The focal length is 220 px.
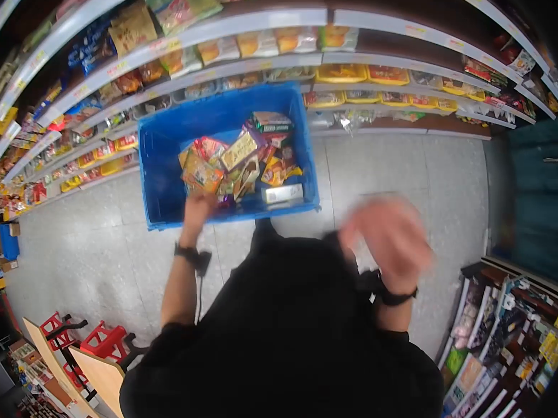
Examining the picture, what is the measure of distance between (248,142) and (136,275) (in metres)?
1.49

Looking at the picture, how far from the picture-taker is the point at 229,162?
2.701 feet

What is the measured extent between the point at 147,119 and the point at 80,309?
93.65 inches

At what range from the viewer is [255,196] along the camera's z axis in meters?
0.92

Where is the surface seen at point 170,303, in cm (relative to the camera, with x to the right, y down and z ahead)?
(-22.4, 19.7, 38.7)

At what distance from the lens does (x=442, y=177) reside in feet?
4.67

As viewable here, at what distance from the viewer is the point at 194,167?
838 millimetres

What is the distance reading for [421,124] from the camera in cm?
194.9

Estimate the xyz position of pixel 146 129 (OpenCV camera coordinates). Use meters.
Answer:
(-0.482, -0.302, 0.664)

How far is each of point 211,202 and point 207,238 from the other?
97.3cm

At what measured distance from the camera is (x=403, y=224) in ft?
0.57

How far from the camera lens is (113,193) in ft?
4.42

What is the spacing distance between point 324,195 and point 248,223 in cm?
53.7

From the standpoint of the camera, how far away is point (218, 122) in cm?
78.6

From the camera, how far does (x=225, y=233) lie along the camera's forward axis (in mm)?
1440

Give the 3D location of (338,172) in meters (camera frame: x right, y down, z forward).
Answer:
(0.389, -0.240, 1.382)
